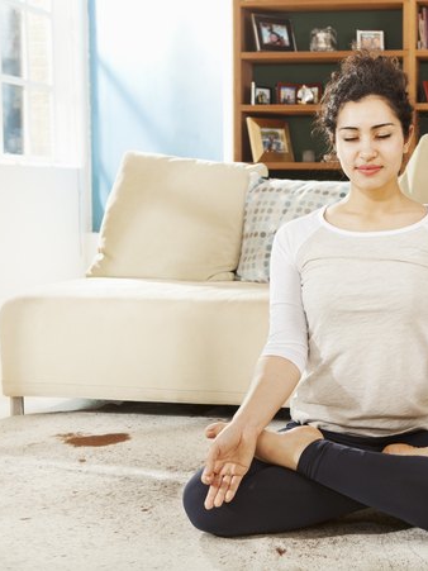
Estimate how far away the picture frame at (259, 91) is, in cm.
591.4
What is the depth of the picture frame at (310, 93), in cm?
587.9
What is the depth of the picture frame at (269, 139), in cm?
591.8
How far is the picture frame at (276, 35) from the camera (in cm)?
586.3
